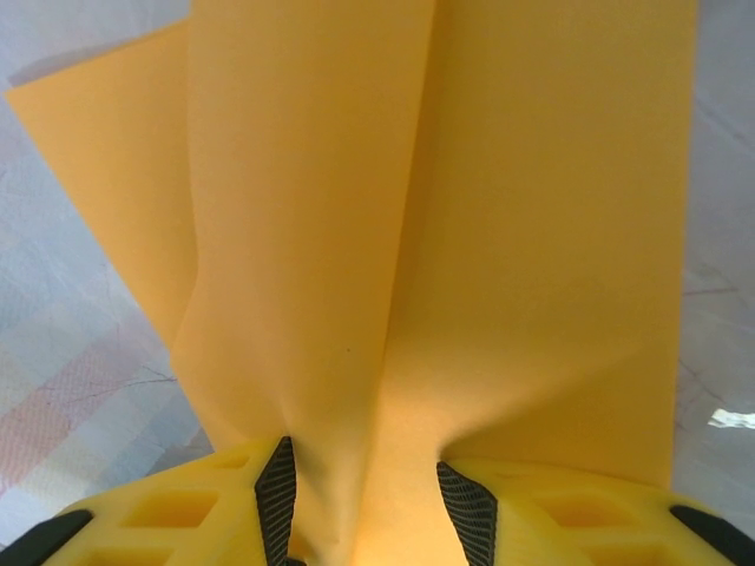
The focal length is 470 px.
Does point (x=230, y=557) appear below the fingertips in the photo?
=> yes
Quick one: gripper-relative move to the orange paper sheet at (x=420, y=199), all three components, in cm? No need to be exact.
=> 0 right, then 6 up, then 1 back
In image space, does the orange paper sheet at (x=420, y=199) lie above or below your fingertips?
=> above
